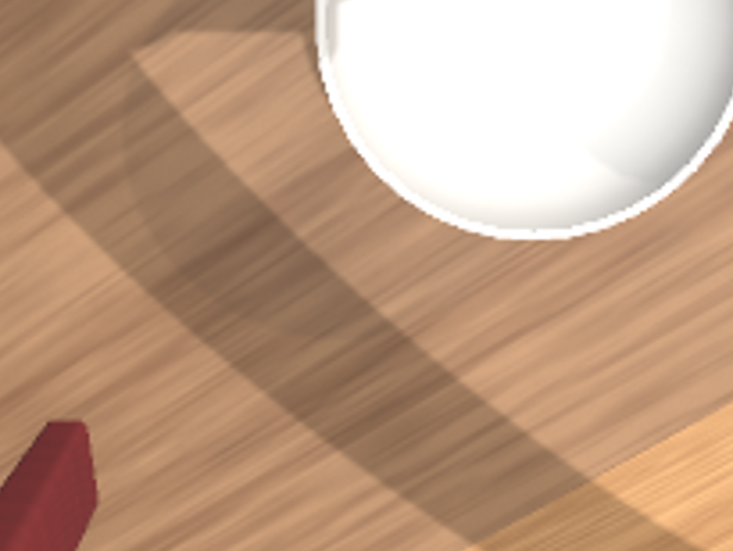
the bowl near (538, 16) or the point at (577, 531) in front	The bowl near (538, 16)
the point at (359, 41)/the point at (616, 513) closer to camera	The point at (359, 41)
distance camera to the point at (509, 506)	49.8 centimeters
depth to the point at (373, 381)	48.0 centimeters
distance camera to the point at (556, 352)	46.9 centimeters
the point at (320, 330) depth	47.3 centimeters
d(the bowl near (538, 16), the point at (320, 330))	14.1 centimeters
